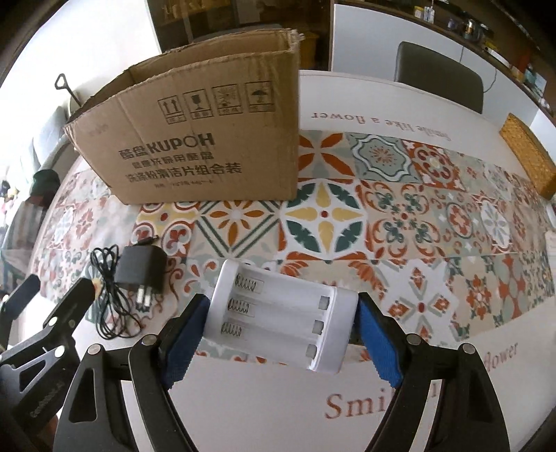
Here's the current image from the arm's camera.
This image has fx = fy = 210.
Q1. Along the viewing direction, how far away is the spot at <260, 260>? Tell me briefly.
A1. Estimated at 19.5cm.

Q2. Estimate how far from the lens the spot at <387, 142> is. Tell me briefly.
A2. It's about 26.7cm away.

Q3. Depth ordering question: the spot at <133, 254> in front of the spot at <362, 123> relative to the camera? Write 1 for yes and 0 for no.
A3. 1

